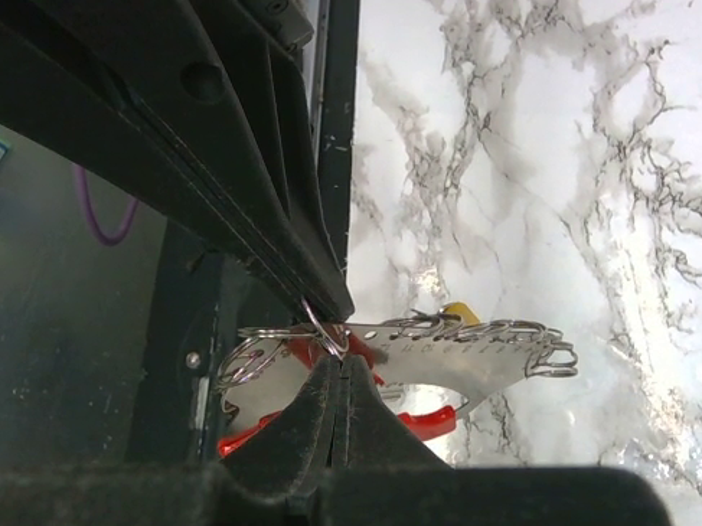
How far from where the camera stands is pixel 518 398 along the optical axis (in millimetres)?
311

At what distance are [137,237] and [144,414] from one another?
15.6cm

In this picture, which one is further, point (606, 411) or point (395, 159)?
point (395, 159)

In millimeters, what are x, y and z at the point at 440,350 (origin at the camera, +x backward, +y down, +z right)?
(-199, 31, 32)

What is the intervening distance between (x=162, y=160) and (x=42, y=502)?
10.3cm

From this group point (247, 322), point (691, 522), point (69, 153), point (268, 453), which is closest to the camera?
point (268, 453)

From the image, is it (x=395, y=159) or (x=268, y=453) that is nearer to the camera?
(x=268, y=453)

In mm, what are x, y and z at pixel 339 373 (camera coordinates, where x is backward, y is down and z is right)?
(-126, 25, -3)

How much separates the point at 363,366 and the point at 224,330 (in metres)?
0.29

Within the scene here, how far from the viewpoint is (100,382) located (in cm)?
43.2

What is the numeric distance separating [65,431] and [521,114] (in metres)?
0.41

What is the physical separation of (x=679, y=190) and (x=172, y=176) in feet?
1.00

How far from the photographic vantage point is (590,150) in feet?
1.17

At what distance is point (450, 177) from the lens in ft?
1.28

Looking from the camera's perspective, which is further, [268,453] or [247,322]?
[247,322]

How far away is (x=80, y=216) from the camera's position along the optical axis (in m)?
0.53

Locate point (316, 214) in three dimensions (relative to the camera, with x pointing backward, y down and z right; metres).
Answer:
(-0.171, -0.014, -0.010)

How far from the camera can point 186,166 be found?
130 mm

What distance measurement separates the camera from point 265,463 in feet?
0.26

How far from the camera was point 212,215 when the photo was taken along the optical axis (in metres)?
0.14

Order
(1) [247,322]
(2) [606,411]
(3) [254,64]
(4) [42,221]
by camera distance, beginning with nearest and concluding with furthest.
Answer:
1. (3) [254,64]
2. (2) [606,411]
3. (1) [247,322]
4. (4) [42,221]

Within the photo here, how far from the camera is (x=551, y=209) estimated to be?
35.1 centimetres

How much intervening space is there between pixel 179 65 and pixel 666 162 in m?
0.32
